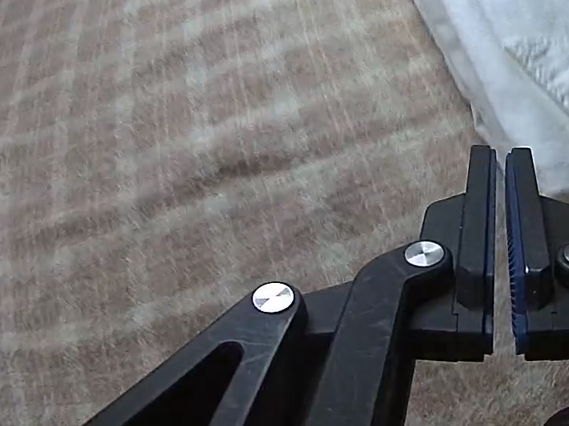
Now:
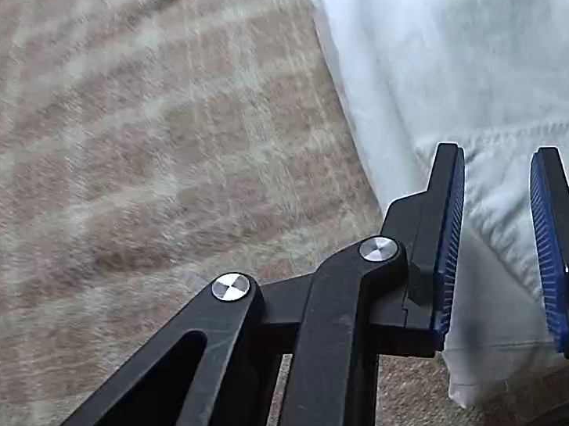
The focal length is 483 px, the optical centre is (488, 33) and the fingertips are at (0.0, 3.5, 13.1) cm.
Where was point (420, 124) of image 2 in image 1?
[505, 32]
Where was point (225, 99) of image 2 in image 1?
[336, 40]
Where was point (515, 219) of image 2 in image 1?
out of view
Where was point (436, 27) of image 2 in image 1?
out of view
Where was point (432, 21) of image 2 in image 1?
out of view
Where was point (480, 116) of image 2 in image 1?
[547, 27]
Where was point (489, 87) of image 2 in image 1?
[552, 10]
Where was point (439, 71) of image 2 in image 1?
[515, 1]
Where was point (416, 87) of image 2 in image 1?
[499, 12]
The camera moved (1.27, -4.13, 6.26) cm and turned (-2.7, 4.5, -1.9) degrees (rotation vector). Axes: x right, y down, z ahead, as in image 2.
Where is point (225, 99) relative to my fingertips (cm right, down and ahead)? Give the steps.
Match in image 1: (336, 40)
Lens distortion: too large to triangulate
Depth by eye ≈ 19.7 cm
Right of the camera ≈ -12.1 cm
Down from the camera ≈ 3.1 cm
Offset = (right, down, depth) − fingertips = (-12.1, 3.1, 19.7) − (0.0, 3.5, 13.1) = (-12.1, -0.4, 6.6) cm
Is that point where the fingertips would close? no
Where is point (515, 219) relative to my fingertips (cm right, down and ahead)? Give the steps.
Match in image 1: out of view, so can't triangulate
Depth by eye ≈ 15.4 cm
Right of the camera ≈ 0.9 cm
Down from the camera ≈ 6.3 cm
Offset = (right, down, depth) − fingertips = (0.9, 6.3, 15.4) − (0.0, 3.5, 13.1) = (0.9, 2.8, 2.3) cm
Is that point where the fingertips would close? no
